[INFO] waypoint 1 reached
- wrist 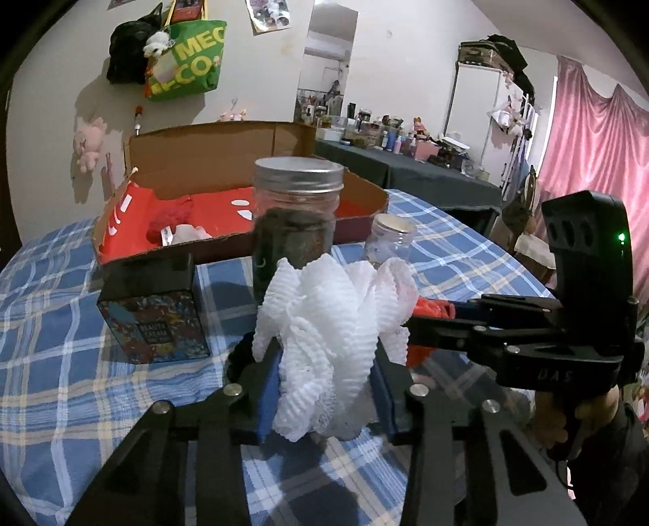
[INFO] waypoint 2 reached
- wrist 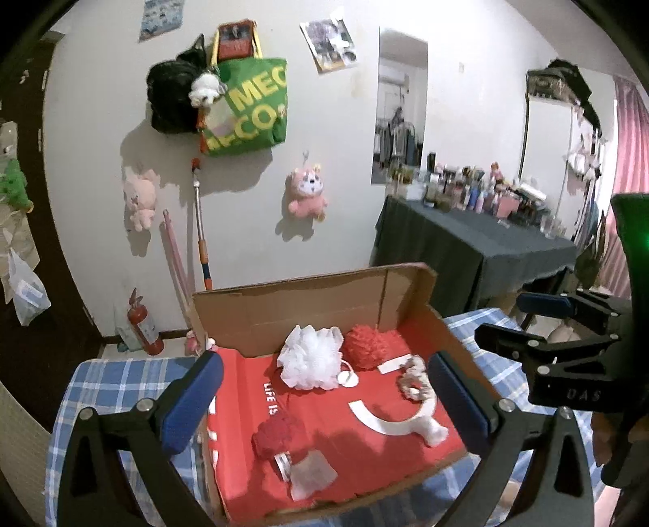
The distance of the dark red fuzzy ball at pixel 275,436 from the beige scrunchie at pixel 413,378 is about 21 centimetres.
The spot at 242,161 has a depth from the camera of 95 centimetres.
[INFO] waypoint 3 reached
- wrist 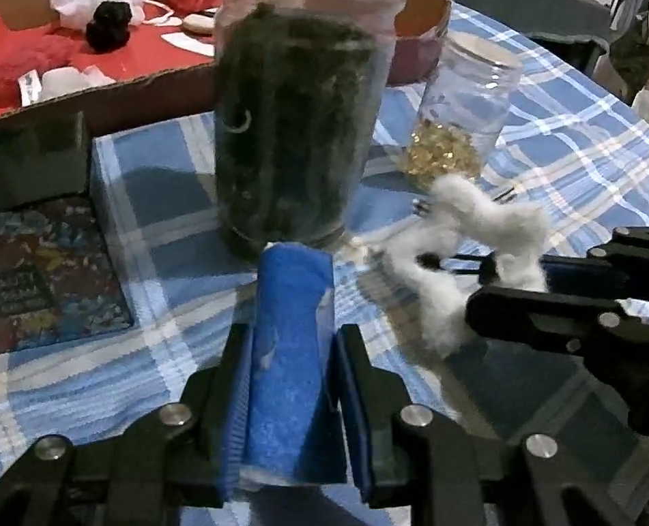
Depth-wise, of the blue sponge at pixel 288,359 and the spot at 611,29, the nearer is the blue sponge at pixel 288,359.
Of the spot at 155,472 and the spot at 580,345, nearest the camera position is the spot at 155,472.
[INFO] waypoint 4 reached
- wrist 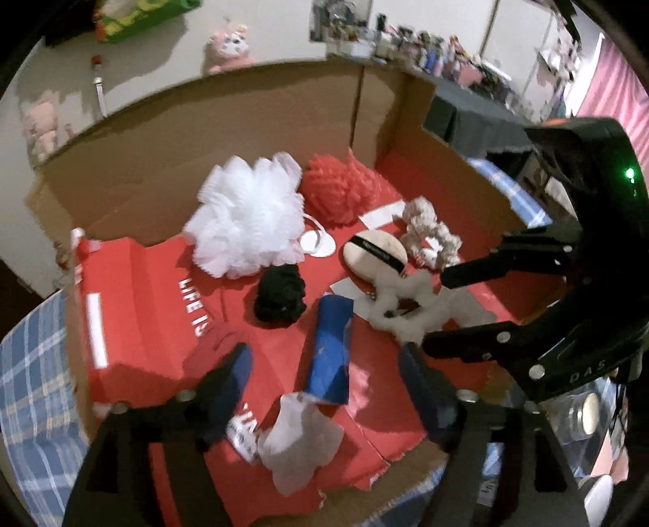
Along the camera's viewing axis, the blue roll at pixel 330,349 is 15 centimetres out.
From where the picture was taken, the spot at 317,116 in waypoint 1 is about 118 centimetres away.
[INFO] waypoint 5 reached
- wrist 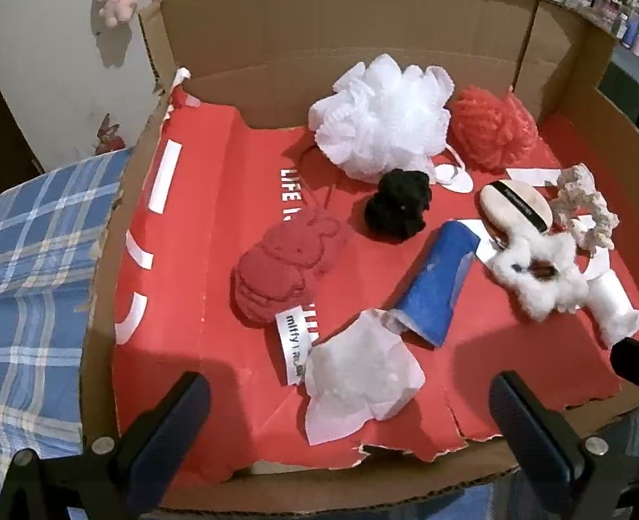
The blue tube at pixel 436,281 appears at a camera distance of 16 centimetres.
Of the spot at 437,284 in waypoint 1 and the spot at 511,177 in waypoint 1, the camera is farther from the spot at 511,177 in waypoint 1.
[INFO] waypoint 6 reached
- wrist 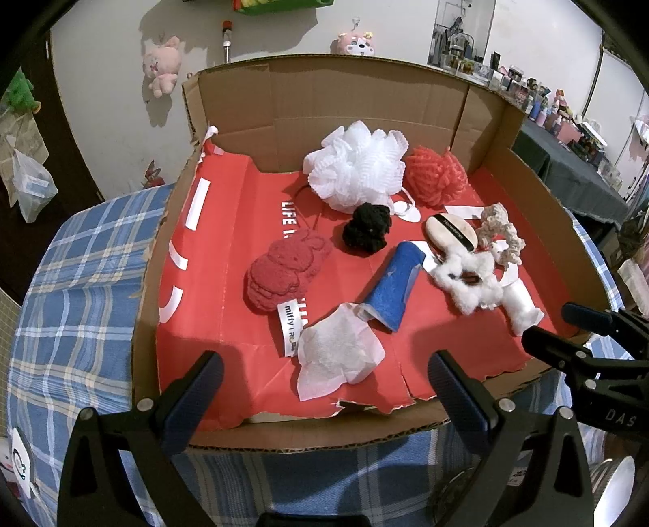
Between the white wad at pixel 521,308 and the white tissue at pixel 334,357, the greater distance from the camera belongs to the white wad.
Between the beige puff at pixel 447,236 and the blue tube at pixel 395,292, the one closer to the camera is the blue tube.
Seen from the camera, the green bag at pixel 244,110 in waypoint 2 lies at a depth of 67 centimetres.
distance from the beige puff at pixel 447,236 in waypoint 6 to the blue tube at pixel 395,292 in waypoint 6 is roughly 10 centimetres
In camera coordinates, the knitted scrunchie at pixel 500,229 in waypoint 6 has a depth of 20 centimetres.
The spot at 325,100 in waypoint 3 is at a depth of 11 centimetres.
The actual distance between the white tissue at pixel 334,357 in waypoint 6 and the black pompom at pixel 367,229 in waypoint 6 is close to 10 centimetres.
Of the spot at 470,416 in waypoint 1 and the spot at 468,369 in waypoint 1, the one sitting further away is the spot at 468,369 in waypoint 1.
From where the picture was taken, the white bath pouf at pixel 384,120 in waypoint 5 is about 19 centimetres away.
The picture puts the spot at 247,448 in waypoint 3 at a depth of 10 centimetres.
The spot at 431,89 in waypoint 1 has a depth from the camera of 136 centimetres.
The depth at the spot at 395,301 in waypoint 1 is 11 centimetres.
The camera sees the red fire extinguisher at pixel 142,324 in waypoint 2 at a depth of 107 centimetres.
